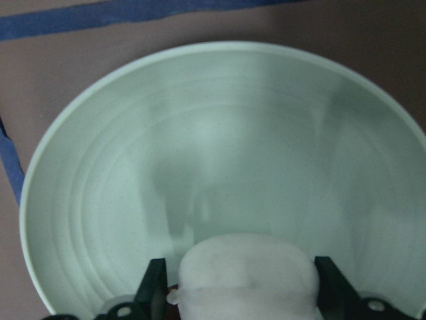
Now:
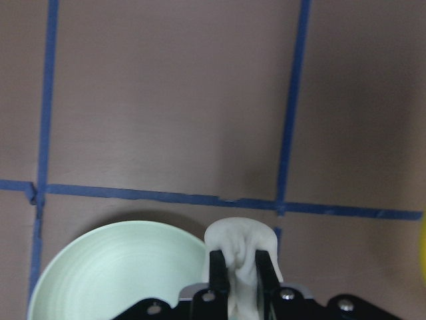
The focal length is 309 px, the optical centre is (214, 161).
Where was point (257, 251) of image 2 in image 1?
on the gripper
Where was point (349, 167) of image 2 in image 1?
out of view
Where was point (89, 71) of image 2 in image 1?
out of view
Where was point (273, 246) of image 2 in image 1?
moved
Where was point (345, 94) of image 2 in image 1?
out of view
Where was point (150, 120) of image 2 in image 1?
out of view
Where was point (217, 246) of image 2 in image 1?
moved
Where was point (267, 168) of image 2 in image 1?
out of view
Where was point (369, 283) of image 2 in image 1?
out of view
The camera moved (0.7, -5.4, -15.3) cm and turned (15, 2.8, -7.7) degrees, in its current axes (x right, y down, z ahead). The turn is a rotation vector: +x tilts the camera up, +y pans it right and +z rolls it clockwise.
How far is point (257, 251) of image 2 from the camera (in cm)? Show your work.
In image 1: it moves with the camera, so can't triangulate
Estimated depth ≈ 15.5 cm
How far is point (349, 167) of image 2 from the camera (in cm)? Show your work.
In image 1: out of view, so can't triangulate
Estimated depth ≈ 29.3 cm
